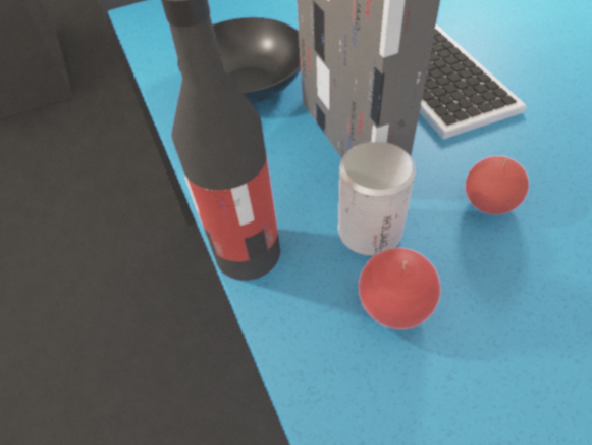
[INFO] extra camera distance the can near (374, 196) compared to the bottle near (220, 143) (inches): 3
[INFO] the spot at (384, 276) range from camera (inches): 17
[INFO] depth order the spot at (412, 302) vs the spot at (229, 124) - farther: spot at (412, 302)
[INFO] sensor-to-spot at (317, 81) distance (inches): 24
[INFO] the spot at (379, 441)/the spot at (373, 220) closer to camera: spot at (379, 441)
[INFO] the bottle near (220, 143)–the can near (374, 196) distance (inches): 6
[INFO] the spot at (454, 300) range from camera (inches): 19
[INFO] real distance the spot at (384, 276) to the spot at (229, 124) (inches): 8
